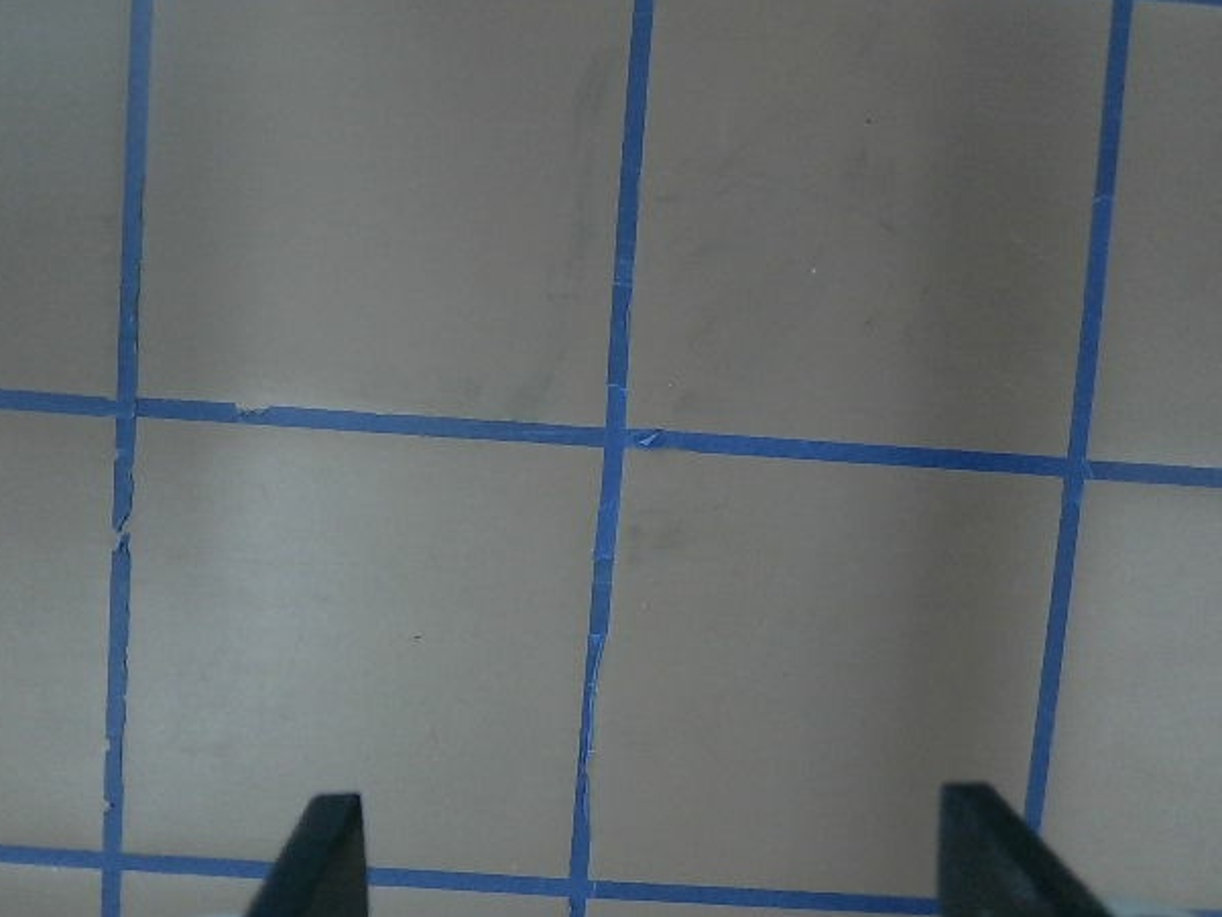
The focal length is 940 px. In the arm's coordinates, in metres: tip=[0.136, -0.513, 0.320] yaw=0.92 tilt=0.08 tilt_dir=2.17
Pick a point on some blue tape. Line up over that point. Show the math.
Blue tape: at (613, 440)
Going straight down, the gripper lands at: (589, 570)
Offset right in the picture ≈ 0.013 m
Offset up in the picture ≈ 0.066 m
Picture right, in the arm's axes = (cos(yaw), sin(yaw)) = (cos(0.92), sin(0.92)) = (0.606, 0.796)
Picture up, in the arm's axes = (-sin(yaw), cos(yaw)) = (-0.796, 0.606)
Move = offset right × picture right + offset up × picture up = 0.013 × (0.606, 0.796) + 0.066 × (-0.796, 0.606) = (-0.045, 0.050) m
Goal = tip + move = (0.136, -0.513) + (-0.045, 0.050) = (0.091, -0.463) m
Length of the move = √((-0.045)² + 0.050²) = 0.067 m
Lined up before moving (within 0.02 m)? 0.067 ≥ 0.02, so no
